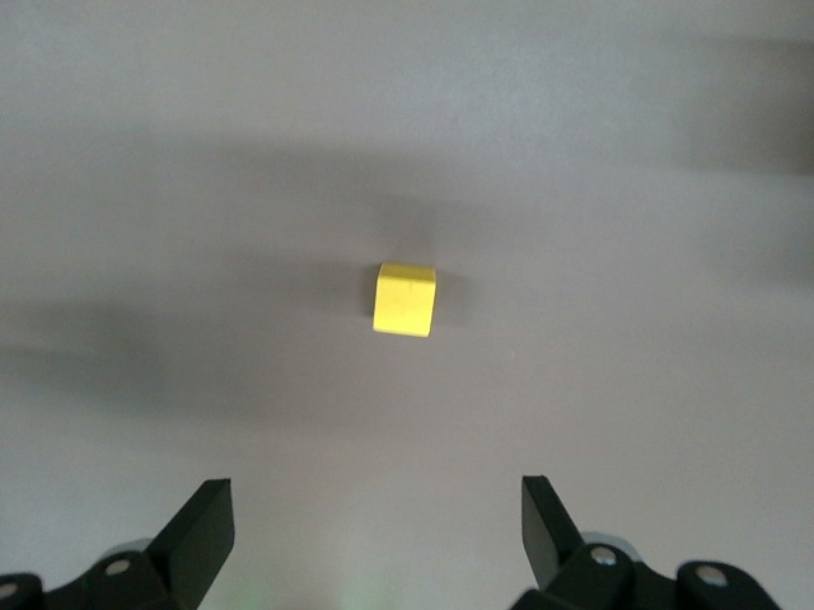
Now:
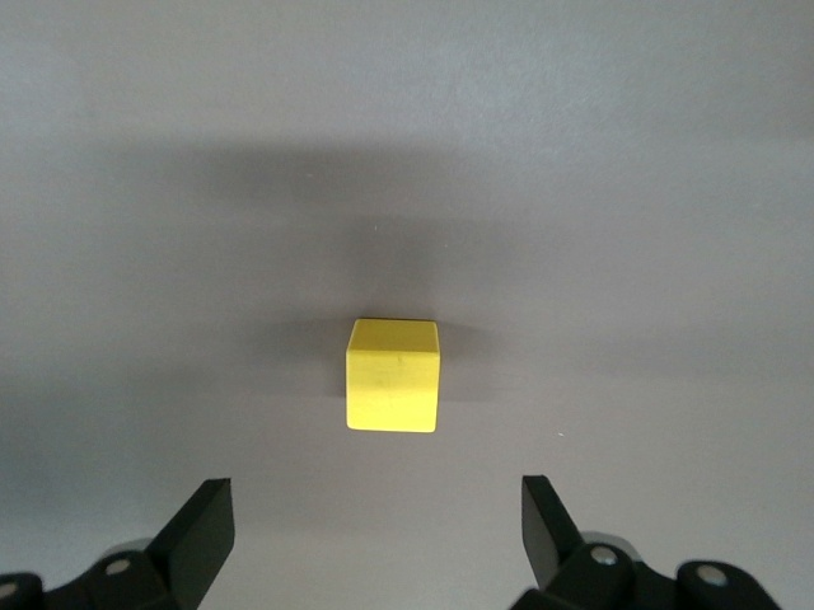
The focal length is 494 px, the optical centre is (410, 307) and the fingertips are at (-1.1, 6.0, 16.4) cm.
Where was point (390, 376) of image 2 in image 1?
[403, 295]
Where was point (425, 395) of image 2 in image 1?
[425, 311]
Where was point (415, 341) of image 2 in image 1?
[421, 274]
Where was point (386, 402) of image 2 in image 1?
[399, 313]
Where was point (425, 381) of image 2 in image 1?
[426, 302]
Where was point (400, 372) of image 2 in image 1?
[410, 294]
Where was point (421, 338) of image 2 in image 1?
[425, 274]
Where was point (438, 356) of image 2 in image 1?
[435, 285]
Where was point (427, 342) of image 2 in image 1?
[429, 276]
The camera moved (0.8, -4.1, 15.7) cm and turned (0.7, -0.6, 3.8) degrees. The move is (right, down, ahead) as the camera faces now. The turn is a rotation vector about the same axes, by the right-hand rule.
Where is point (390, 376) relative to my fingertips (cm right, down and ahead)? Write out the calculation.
Same point in image 1: (403, 295)
Lens distortion: small
Without the rotation = (403, 295) rotated by (-0.7, 0.6, -3.8) degrees = (408, 301)
Disparity in y = 301 - 376 = -75 px
Pixels from centre = 301 - 307 = -6 px
Depth = (focal length * move down - pixels from centre * move ahead) / disparity = (494 * (-4.1) - (-6) * 15.7) / (-75) = (-2025.4 - (-94.2)) / (-75) = -1931.2 / (-75) = 25.7 cm
Right of the camera = (x - centre x) * depth / focal length = (390 - 410) * 25.7 / 494 = -1.0 cm
Down from the camera = (y - centre y) * depth / focal length = (376 - 307) * 25.7 / 494 = 3.6 cm
Offset = (right, down, depth) - fingertips = (-1.0, 3.6, 25.7) - (-1.1, 6.0, 16.4) = (0.1, -2.4, 9.3) cm
Between the fingers? no
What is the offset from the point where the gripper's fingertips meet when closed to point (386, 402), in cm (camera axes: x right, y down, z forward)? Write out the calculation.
Same point in image 1: (399, 313)
Lens distortion: small
Without the rotation = (399, 313) rotated by (-0.7, 0.6, -3.8) degrees = (405, 320)
Disparity in y = 320 - 402 = -82 px
Pixels from centre = 320 - 307 = 13 px
Depth = (focal length * move down - pixels from centre * move ahead) / disparity = (494 * (-4.1) - 13 * 15.7) / (-82) = (-2025.4 - 204.1) / (-82) = -2229.5 / (-82) = 27.2 cm
Right of the camera = (x - centre x) * depth / focal length = (386 - 410) * 27.2 / 494 = -1.3 cm
Down from the camera = (y - centre y) * depth / focal length = (402 - 307) * 27.2 / 494 = 5.2 cm
Offset = (right, down, depth) - fingertips = (-1.3, 5.2, 27.2) - (-1.1, 6.0, 16.4) = (-0.2, -0.8, 10.8) cm
Between the fingers? no
